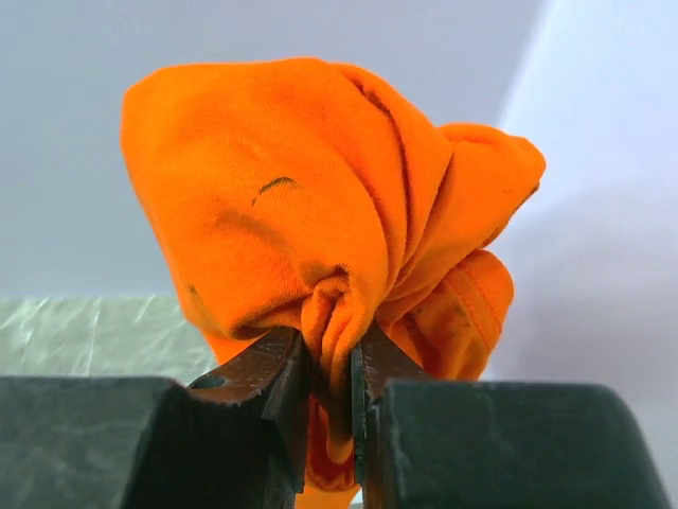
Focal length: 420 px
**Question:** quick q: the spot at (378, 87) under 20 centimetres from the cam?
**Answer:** yes

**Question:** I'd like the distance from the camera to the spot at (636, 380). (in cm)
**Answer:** 31.1 centimetres

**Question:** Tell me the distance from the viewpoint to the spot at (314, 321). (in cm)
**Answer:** 10.0 centimetres

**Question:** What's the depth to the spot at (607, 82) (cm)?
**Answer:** 33.1 centimetres

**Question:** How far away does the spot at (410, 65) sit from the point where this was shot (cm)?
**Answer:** 44.5 centimetres

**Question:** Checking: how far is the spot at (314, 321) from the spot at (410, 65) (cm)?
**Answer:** 41.5 centimetres

